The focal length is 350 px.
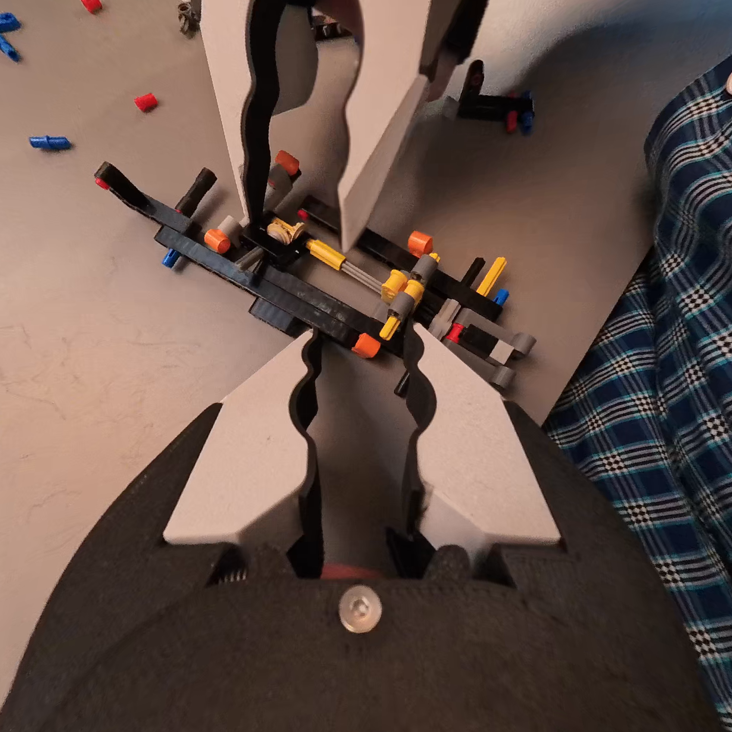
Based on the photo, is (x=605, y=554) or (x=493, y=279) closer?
(x=605, y=554)

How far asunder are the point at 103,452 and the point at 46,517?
3.0 cm

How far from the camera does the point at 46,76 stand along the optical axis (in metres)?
0.186

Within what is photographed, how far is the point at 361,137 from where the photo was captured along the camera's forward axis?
11.9 cm

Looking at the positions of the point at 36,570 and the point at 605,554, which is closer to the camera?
the point at 605,554

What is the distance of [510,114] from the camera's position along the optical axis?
0.182m

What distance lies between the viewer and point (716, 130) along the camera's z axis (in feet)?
0.406

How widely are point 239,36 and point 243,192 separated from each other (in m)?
0.047

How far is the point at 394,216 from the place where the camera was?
0.172 metres

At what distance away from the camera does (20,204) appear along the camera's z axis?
167 mm

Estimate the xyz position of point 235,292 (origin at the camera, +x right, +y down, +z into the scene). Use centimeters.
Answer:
(-6.1, -3.4, 16.0)

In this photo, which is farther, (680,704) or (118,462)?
(118,462)

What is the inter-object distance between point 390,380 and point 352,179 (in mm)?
80

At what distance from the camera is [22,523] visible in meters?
0.134

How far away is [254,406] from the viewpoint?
0.092 metres

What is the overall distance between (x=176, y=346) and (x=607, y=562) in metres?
0.162

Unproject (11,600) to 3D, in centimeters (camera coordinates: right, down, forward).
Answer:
(-13.3, 8.7, 12.8)
